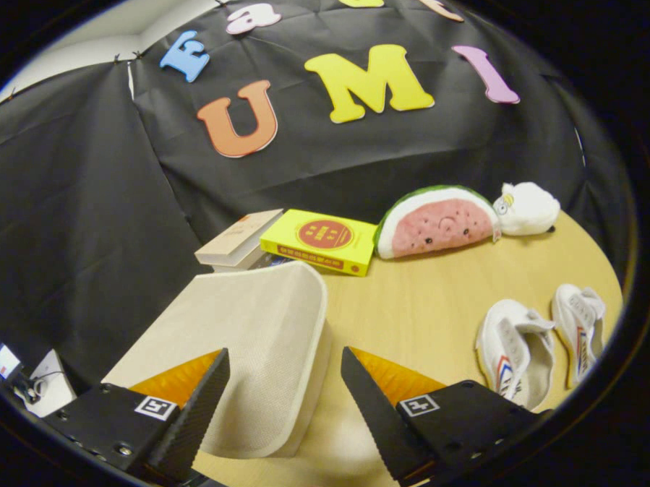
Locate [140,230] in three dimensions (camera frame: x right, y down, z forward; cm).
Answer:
(-72.5, -6.3, 71.2)

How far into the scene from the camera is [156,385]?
7.0 centimetres

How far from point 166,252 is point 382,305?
2.853 feet

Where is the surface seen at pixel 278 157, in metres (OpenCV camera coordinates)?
(-0.156, -0.351, 0.758)

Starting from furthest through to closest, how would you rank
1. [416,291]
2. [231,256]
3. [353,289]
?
[231,256] → [353,289] → [416,291]

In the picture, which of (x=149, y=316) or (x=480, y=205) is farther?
(x=149, y=316)

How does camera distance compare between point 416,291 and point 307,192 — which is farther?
point 307,192

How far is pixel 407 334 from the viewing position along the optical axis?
1.072 feet

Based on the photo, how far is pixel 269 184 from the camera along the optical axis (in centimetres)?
81.2

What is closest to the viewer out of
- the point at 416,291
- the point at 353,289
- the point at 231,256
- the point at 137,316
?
the point at 416,291

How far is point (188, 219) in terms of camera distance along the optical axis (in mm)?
906

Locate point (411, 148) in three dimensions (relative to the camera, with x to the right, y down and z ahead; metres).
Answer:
(0.292, -0.351, 0.664)

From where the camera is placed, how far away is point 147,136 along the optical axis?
2.293 ft

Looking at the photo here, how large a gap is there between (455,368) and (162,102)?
1332mm

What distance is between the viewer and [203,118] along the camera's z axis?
0.71 m

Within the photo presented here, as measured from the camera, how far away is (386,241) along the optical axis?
1.681 feet

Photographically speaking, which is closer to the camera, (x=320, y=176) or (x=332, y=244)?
(x=332, y=244)

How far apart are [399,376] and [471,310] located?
309mm

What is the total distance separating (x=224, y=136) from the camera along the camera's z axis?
74.1 centimetres

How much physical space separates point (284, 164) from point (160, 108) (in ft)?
2.24

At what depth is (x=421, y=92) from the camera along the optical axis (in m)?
0.55

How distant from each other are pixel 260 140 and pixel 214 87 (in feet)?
1.18

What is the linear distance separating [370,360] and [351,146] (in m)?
0.73
